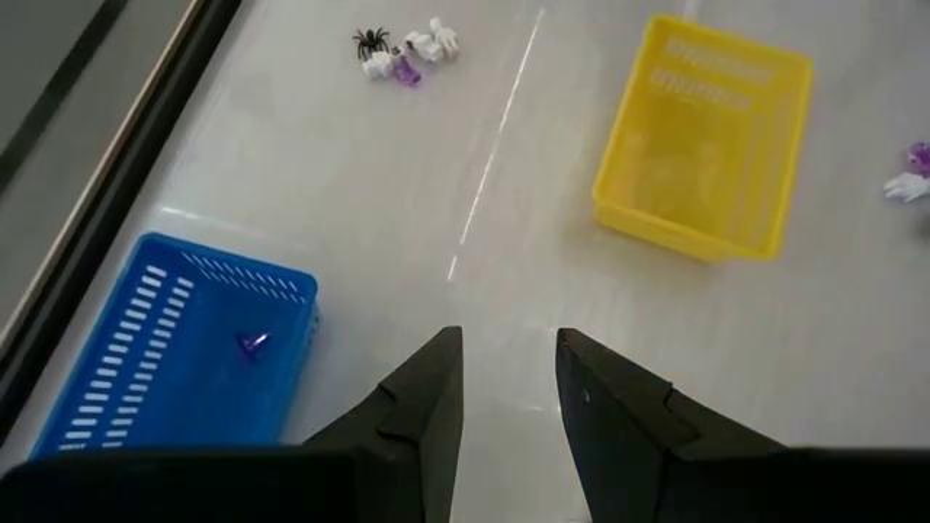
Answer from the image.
Question: The black toy spider is the destination. Which way should the blue basket seen at [176, 384] be pushed: left or right?
Answer: Right.

Question: With fingertips that can travel 10 cm in a straight line, would the gripper fail to reach the yellow basket seen at [695, 176]?
Answer: Yep.

Question: Against the blue basket seen at [176, 384], is the yellow basket seen at [695, 176] down or up in the picture?
Answer: Up.

Question: in the photo, does the black toy spider have to go down or up to get to the blue basket seen at [176, 384]?
Answer: Down.

